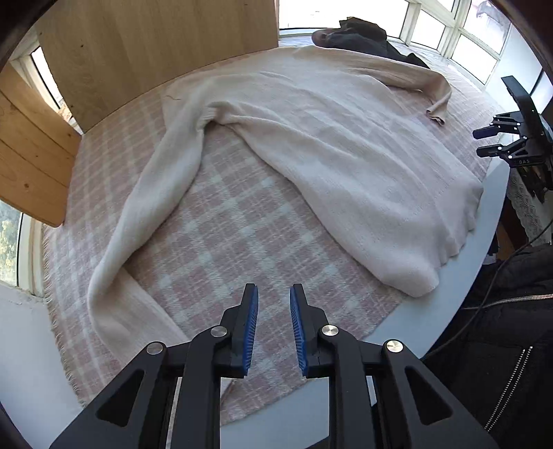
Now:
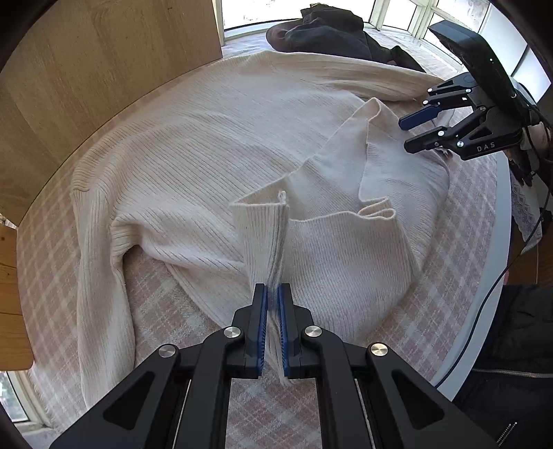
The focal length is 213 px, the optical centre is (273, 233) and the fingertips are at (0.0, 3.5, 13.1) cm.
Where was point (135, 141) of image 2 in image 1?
[219, 79]
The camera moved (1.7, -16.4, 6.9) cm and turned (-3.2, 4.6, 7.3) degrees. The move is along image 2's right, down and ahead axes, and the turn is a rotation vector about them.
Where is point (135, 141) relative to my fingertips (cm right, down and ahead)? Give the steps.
In image 1: (219, 79)
Lens distortion: too large to triangulate
Depth: about 20.8 cm
Right of the camera: about -17.5 cm
Down from the camera: about -11.8 cm
From the fingertips = (right, down, depth) - fingertips = (-17.5, -11.8, 20.8) - (0.0, 3.5, 13.1) = (-17.5, -15.3, 7.7) cm
Is that point where the fingertips would close? no
